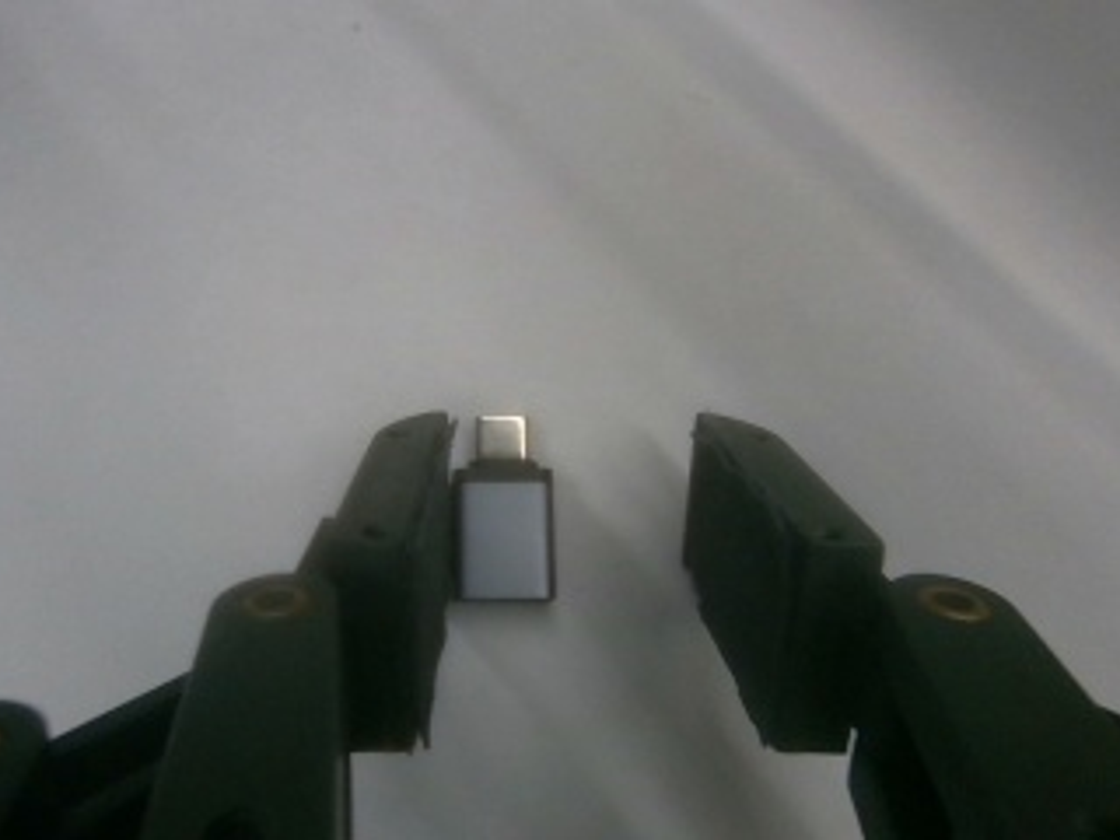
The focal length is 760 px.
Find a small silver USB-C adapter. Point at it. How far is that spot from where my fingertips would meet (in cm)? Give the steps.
Where the fingertips would meet: pixel (562, 478), depth ≈ 11.2 cm
Small silver USB-C adapter: pixel (505, 519), depth ≈ 10.5 cm
Ahead = object depth − fingertip depth = 10.5 − 11.2 = -0.7 cm
Right of the fingertips ≈ -0.8 cm
Down from the fingertips ≈ 0.5 cm
Straight-line distance = √(ahead² + right² + down²) = √((-0.7)² + (-0.8)² + 0.5²) = 1.2 cm
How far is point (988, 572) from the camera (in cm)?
10.9
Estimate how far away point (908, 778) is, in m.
0.061
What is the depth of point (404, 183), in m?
0.127
